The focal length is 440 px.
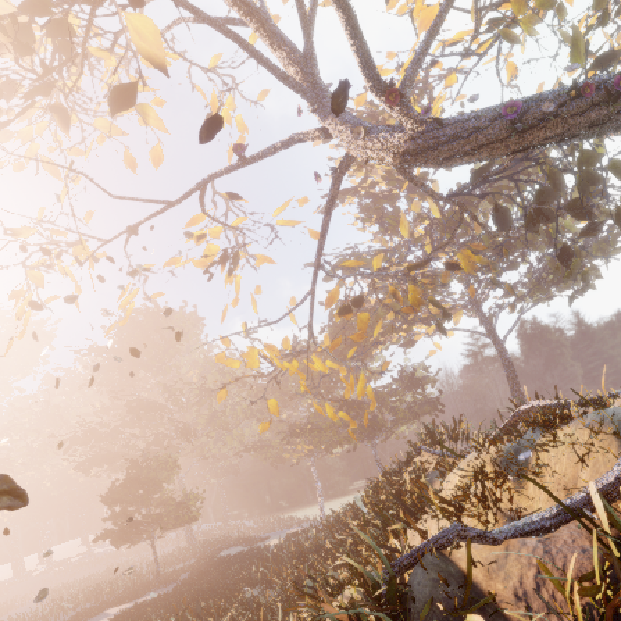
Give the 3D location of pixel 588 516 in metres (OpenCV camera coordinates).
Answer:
(2.84, 2.10, 4.16)

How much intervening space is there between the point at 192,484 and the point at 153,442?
2905cm

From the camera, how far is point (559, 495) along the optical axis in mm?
6387

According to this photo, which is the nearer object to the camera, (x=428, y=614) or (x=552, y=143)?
(x=428, y=614)

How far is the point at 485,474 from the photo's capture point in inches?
330

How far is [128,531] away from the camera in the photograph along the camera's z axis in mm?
29752

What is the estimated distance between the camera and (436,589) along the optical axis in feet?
13.3

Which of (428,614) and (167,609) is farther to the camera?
(167,609)

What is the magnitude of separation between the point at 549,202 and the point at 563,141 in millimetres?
7053

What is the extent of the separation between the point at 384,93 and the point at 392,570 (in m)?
8.10

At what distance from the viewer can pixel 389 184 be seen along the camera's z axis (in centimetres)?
3595

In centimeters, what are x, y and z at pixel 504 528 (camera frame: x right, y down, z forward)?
(224, 251, 475)

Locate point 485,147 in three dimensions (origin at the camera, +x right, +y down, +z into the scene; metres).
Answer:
(3.22, -2.92, 8.19)

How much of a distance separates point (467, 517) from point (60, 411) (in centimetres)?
6255

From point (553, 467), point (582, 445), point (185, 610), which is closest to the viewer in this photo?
point (582, 445)

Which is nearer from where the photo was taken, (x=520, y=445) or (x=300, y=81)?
(x=520, y=445)

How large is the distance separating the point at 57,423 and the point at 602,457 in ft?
208

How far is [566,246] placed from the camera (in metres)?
14.4

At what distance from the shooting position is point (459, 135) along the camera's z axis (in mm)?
8323

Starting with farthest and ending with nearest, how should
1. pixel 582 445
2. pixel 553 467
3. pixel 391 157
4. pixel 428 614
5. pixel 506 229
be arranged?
1. pixel 506 229
2. pixel 391 157
3. pixel 553 467
4. pixel 582 445
5. pixel 428 614

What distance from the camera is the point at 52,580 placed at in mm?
62444

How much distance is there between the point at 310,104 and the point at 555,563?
38.4ft

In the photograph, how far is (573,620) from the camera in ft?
11.9
